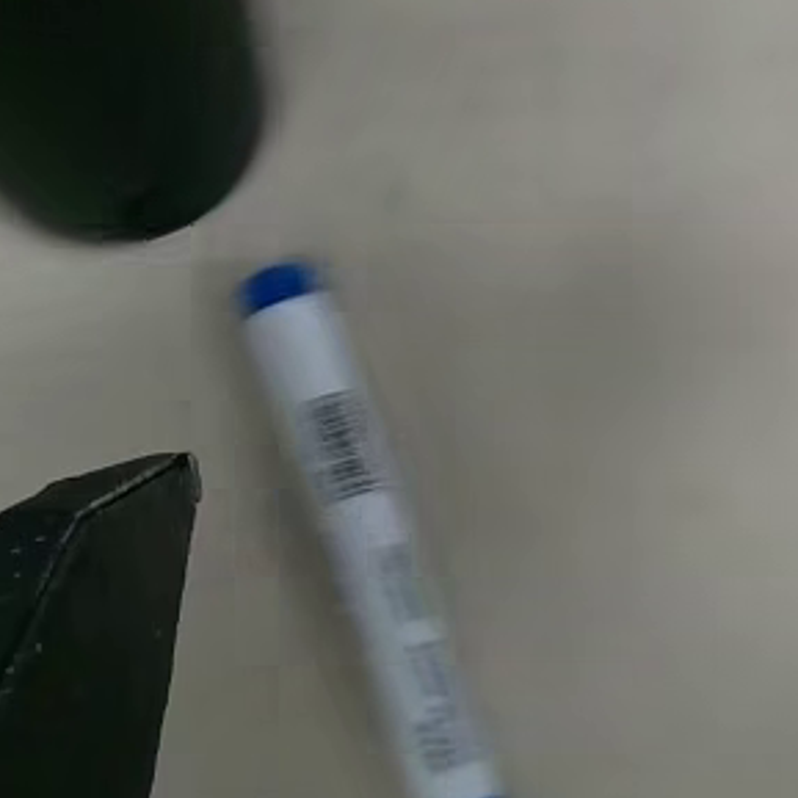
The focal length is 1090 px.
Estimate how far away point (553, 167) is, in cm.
20.6
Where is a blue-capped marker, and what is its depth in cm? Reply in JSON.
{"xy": [299, 343], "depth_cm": 19.0}
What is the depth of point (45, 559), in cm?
7.3
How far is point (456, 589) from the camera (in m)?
0.183
